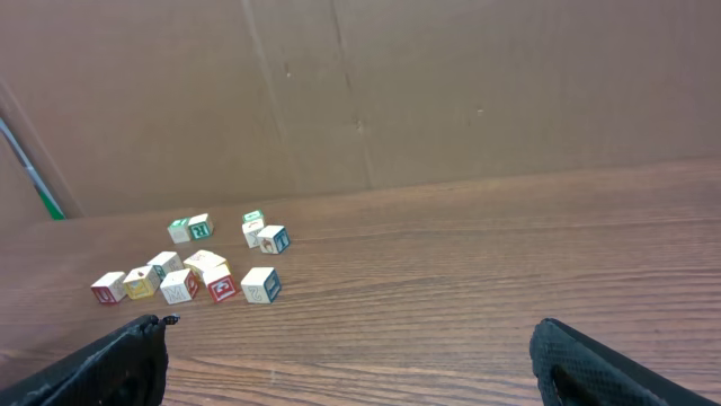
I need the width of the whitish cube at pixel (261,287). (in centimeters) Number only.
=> 5
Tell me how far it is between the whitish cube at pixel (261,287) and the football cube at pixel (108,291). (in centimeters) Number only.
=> 23
